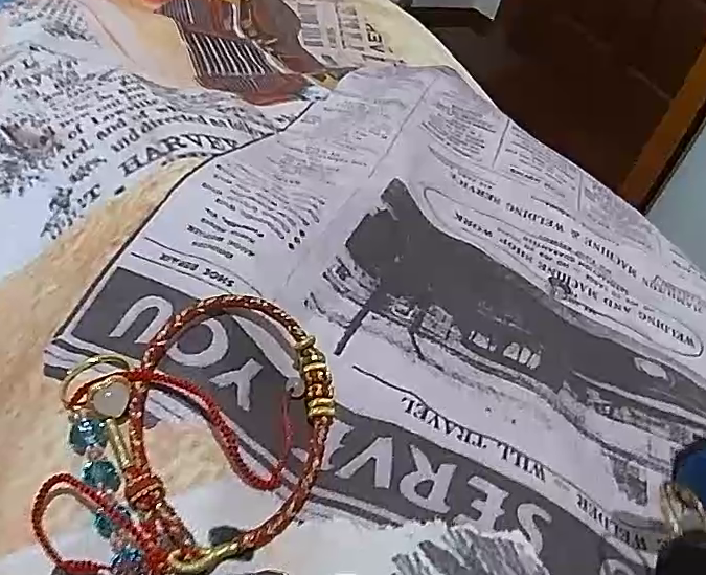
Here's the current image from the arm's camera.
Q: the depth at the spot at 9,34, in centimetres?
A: 30.4 cm
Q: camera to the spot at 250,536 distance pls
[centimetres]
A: 12.5 cm
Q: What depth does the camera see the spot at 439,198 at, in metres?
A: 0.270 m
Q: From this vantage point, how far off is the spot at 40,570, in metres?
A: 0.106 m
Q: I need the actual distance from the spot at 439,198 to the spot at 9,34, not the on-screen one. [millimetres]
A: 248 mm
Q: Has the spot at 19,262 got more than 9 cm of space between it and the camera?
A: Yes
